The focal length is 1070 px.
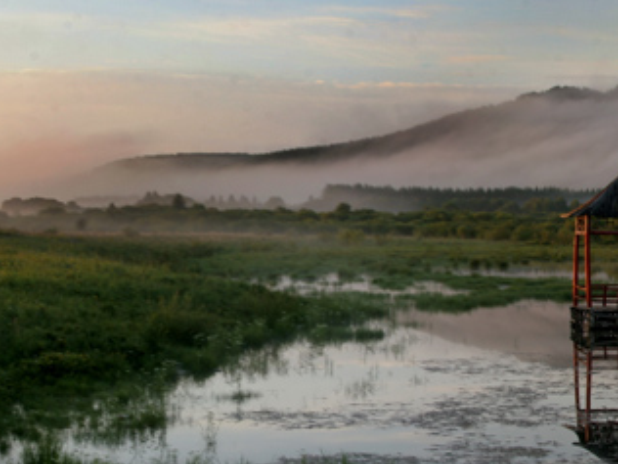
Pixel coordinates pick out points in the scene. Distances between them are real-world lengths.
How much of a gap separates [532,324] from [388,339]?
7.05 m

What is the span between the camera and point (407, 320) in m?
40.7

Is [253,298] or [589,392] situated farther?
[253,298]

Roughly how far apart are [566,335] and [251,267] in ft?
105

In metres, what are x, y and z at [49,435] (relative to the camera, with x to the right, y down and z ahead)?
(-4.44, 3.52, 19.11)

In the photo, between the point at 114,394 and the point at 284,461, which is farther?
the point at 114,394

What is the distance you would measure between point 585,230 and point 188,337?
12570mm

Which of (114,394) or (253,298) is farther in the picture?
(253,298)

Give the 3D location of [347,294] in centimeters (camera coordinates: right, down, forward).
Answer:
(177, 286, 4898)

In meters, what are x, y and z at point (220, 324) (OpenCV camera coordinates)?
(-2.82, 2.97, 35.02)

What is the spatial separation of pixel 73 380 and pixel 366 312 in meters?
18.7

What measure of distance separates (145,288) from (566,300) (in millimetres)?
20164

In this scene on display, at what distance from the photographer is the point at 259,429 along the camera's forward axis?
836 inches

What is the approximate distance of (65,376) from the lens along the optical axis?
82.8 ft

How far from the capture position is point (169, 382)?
26.8m

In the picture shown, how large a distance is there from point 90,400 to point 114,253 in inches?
1621

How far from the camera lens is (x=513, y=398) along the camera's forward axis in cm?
2411

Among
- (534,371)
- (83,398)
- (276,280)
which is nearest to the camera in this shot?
(83,398)

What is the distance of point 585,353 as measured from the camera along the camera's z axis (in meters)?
31.8

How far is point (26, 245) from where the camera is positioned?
61.1m

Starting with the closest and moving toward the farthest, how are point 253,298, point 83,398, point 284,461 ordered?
point 284,461
point 83,398
point 253,298

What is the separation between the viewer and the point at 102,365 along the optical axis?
2677 centimetres

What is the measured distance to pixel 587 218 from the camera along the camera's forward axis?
32.4 metres
